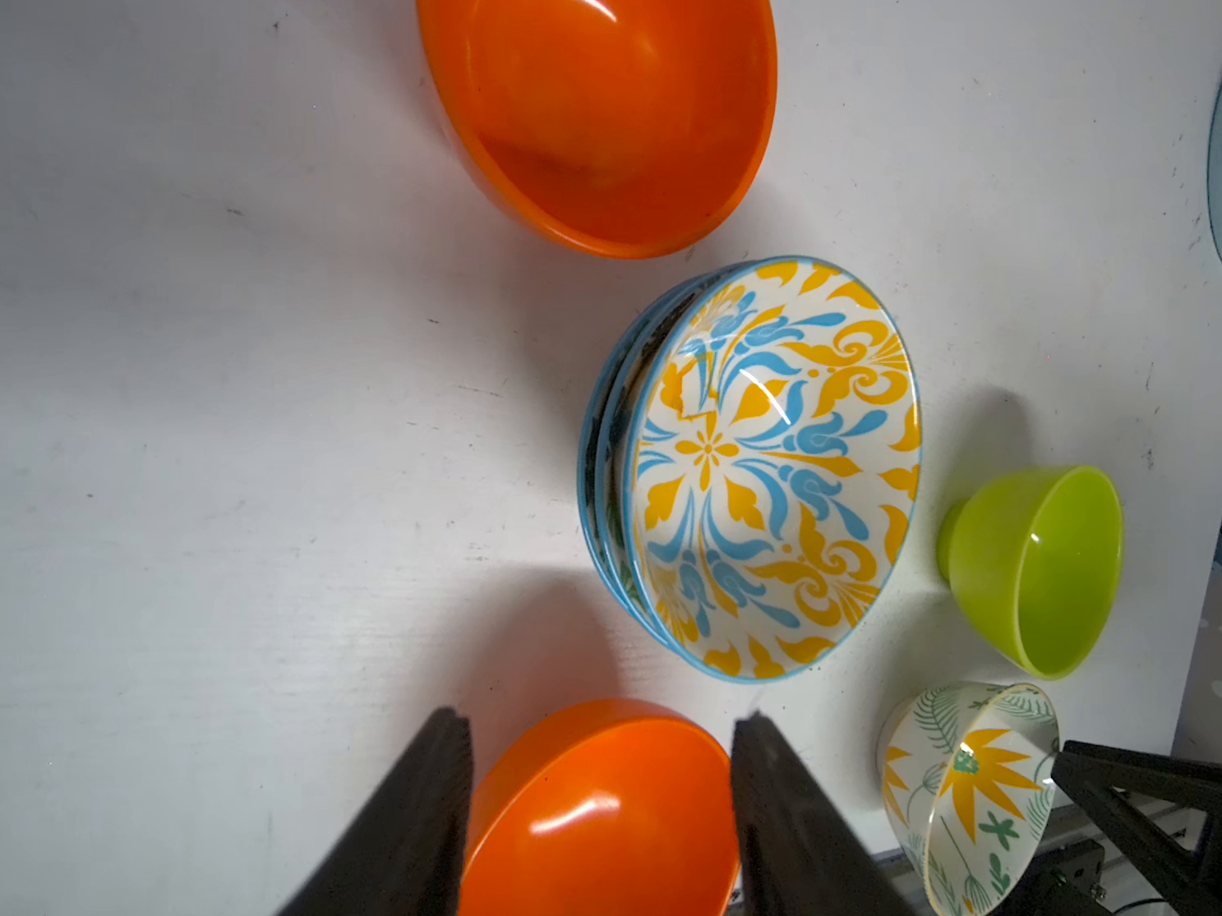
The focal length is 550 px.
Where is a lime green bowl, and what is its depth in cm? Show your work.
Position in the image: (997, 563)
Edges: (1030, 469), (1030, 673)
Size in the image = 673 - 469 = 204 px
Actual size ≈ 11.1 cm
Depth = focal length × actual size / size in the image = 550 × 11.1 / 204 = 29.9 cm
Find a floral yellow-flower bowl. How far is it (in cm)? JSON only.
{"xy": [772, 443], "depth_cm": 21.8}
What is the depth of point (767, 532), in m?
0.21
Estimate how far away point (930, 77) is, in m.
0.29
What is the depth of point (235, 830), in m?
0.18
